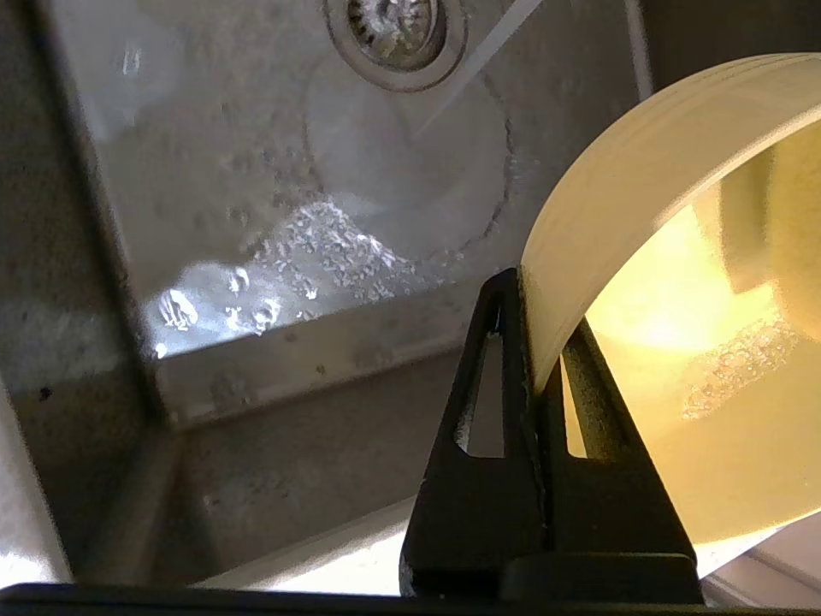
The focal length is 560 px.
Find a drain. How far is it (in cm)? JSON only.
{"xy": [398, 37], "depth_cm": 43.9}
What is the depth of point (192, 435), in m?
0.370
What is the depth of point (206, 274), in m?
0.385
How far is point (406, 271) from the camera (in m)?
0.446
